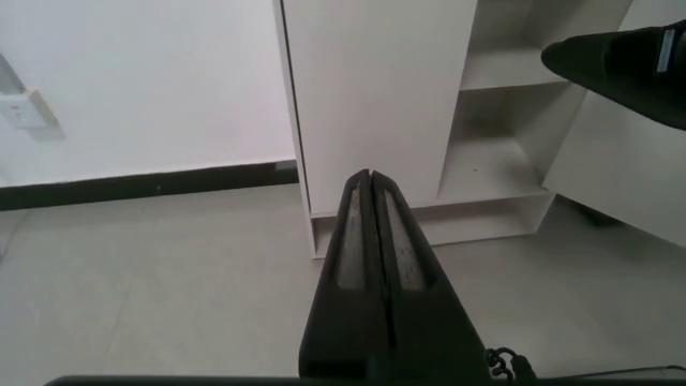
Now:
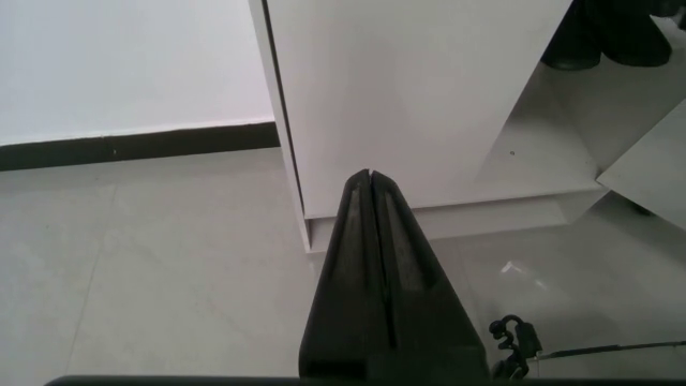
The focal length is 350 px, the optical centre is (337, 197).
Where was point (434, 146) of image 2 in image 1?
[404, 150]
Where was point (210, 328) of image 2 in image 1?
[233, 317]
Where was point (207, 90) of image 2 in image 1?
[237, 135]
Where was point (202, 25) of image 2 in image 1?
[238, 86]
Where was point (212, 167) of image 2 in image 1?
[236, 198]
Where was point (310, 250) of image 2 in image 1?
[315, 255]
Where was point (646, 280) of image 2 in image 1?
[604, 273]
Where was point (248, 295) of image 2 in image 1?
[264, 291]
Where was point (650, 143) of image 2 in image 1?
[566, 148]
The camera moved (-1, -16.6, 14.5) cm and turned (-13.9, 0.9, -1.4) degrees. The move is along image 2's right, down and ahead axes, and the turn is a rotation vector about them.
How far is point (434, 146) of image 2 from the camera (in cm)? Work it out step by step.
In image 1: (404, 150)
Lens distortion: small
Without the rotation = (404, 150) rotated by (13.9, -0.9, 1.4) degrees = (405, 61)
Shift in y = 61 - 146 = -85 px
Pixels from centre = 61 - 197 = -136 px
Depth = (focal length × move down - pixels from centre × move ahead) / shift = (350 × (-16.6) - (-136) × 14.5) / (-85) = (-5810 - (-1972)) / (-85) = -3838 / (-85) = 45.2 cm
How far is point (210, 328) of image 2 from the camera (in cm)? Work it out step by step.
In image 1: (233, 317)
Lens distortion: small
Without the rotation = (233, 317) rotated by (13.9, -0.9, 1.4) degrees = (231, 226)
Shift in y = 226 - 328 = -102 px
Pixels from centre = 226 - 197 = 29 px
Depth = (focal length × move down - pixels from centre × move ahead) / shift = (350 × (-16.6) - 29 × 14.5) / (-102) = (-5810 - 420.5) / (-102) = -6230.5 / (-102) = 61.1 cm
